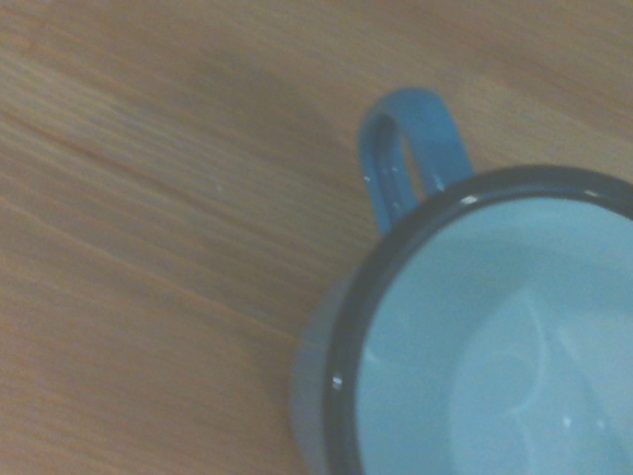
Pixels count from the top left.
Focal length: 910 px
the depth at the point at [171, 222]?
Around 24.0 cm
Could you estimate how far the point at [234, 335] is from the camera?
Around 23.9 cm
Estimate the real-world distance between the point at [181, 216] and the point at [234, 335].
Around 3.4 cm
What distance separates the point at [282, 258] from the camera?
Around 24.3 cm
Estimate depth: the point at [65, 107].
Around 23.9 cm
Give the depth of the point at [181, 216] relative to the camera.
Around 24.0 cm
Range to the point at [318, 243]?
Around 24.6 cm
